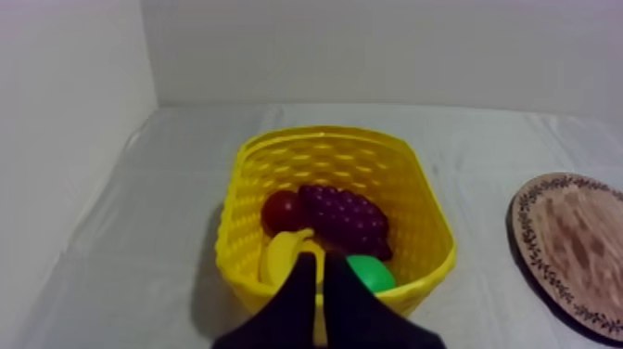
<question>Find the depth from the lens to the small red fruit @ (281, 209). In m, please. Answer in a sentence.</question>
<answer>The small red fruit @ (281, 209) lies at roughly 0.392 m from the camera.</answer>
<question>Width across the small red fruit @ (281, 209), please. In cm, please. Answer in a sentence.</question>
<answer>The estimated width of the small red fruit @ (281, 209) is 4.6 cm.</answer>
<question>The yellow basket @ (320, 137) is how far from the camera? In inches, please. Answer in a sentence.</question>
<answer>The estimated depth of the yellow basket @ (320, 137) from the camera is 16.0 in.</answer>
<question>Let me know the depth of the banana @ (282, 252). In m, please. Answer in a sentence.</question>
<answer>The z-distance from the camera to the banana @ (282, 252) is 0.353 m.</answer>
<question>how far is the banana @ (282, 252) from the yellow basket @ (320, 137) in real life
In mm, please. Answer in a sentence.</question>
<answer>Going straight from the yellow basket @ (320, 137) to the banana @ (282, 252) covers 137 mm.</answer>
